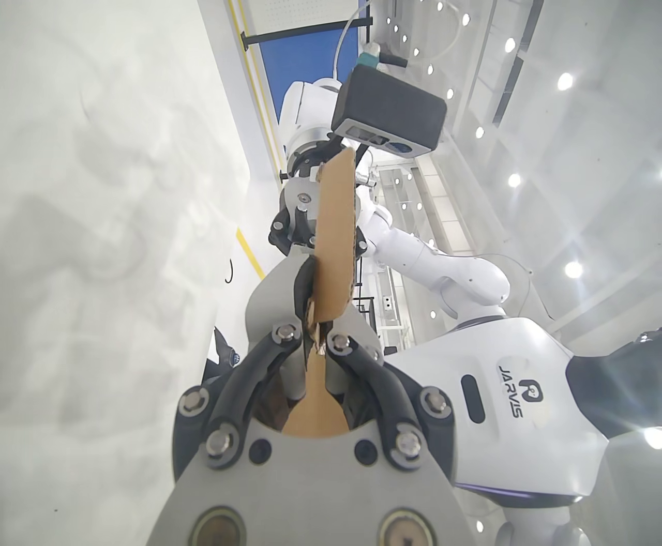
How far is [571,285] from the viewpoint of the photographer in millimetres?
3458

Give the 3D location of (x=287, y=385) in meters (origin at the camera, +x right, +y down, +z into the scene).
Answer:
(-0.011, 0.040, 0.092)

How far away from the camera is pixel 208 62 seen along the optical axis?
0.397 m

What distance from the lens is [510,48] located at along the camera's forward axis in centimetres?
363.9

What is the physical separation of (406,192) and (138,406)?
6.690 metres

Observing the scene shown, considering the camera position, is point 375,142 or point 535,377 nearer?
point 375,142

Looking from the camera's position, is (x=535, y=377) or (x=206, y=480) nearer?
(x=206, y=480)

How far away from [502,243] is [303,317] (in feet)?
18.073

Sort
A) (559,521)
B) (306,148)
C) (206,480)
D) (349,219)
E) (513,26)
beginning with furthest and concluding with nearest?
(513,26), (559,521), (306,148), (349,219), (206,480)

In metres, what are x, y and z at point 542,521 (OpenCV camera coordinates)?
(0.333, 0.359, 0.312)

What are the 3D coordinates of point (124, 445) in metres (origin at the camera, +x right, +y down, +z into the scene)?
(-0.175, 0.153, 0.211)

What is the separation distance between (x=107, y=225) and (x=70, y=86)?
0.111 meters

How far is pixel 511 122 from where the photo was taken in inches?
157.03

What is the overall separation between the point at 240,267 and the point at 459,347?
176.4cm

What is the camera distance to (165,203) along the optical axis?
293 mm

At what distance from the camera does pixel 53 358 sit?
0.159m

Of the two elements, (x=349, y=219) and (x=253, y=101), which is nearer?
(x=349, y=219)

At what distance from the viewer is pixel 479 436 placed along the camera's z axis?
34.7 cm

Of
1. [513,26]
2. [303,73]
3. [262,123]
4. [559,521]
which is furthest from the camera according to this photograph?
[513,26]

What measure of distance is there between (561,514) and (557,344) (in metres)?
0.257

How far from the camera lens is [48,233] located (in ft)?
0.527

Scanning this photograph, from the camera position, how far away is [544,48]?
3166 millimetres

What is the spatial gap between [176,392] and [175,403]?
12 millimetres
